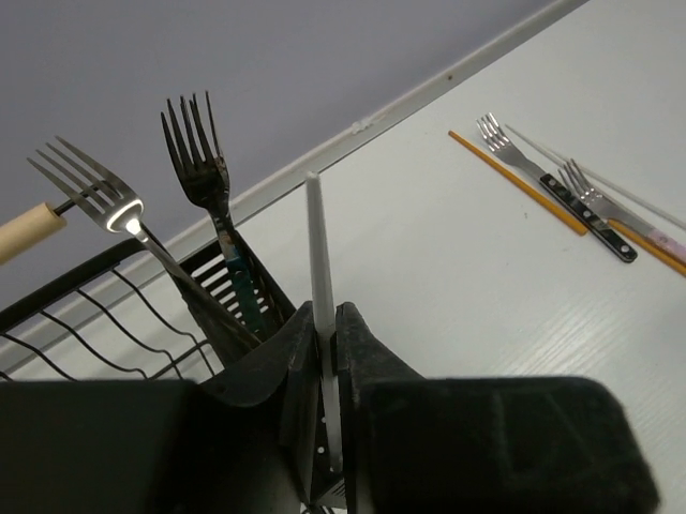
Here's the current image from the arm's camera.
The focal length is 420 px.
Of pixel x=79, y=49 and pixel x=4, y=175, pixel x=4, y=175 is lower.
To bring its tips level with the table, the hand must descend 227 mm.
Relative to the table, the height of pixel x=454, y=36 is 33 mm.
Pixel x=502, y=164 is 0 mm above the table.
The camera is 361 mm above the table.
